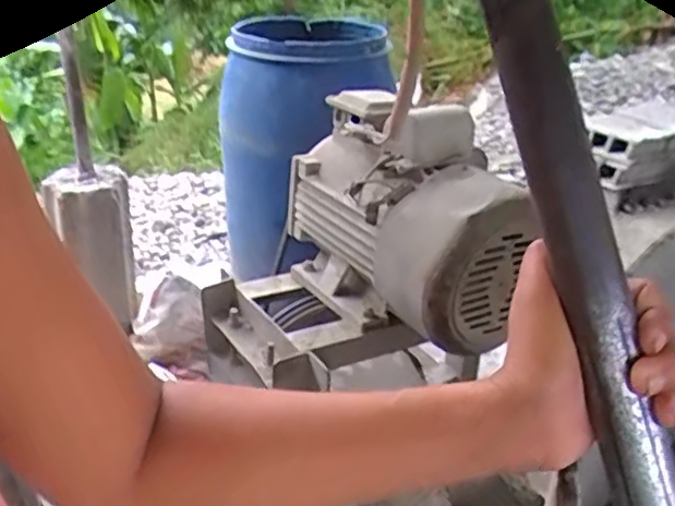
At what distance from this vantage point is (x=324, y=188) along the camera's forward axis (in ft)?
3.50

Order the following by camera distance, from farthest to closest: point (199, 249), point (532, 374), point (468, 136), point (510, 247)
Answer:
point (199, 249), point (468, 136), point (510, 247), point (532, 374)

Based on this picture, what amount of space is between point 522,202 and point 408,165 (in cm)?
20.4

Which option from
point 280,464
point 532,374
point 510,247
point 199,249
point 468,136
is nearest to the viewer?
point 532,374

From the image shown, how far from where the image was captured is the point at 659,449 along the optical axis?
12.80 inches

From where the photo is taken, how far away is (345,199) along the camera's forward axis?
39.84 inches

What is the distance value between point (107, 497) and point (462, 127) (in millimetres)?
784

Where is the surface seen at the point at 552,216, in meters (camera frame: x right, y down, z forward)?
(0.107, -0.018, 0.338)

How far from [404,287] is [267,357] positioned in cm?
23.3

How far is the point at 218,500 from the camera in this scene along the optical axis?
0.38 metres

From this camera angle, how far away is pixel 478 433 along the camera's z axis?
1.109ft

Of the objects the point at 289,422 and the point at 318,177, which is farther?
the point at 318,177

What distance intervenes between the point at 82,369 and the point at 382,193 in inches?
26.49

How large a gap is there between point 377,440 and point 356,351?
0.76 metres

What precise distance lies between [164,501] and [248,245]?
1.35 meters

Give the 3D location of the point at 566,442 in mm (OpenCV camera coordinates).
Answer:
(113, 93, 335)

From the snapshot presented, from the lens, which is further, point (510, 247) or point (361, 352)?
point (361, 352)

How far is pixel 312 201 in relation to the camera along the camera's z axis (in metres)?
1.10

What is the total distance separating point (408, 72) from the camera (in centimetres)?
81.1

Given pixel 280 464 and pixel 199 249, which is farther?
pixel 199 249

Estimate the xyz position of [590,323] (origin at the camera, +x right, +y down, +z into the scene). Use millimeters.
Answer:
(120, 33, 323)

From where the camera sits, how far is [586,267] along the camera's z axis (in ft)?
1.08

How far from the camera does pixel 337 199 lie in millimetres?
1029
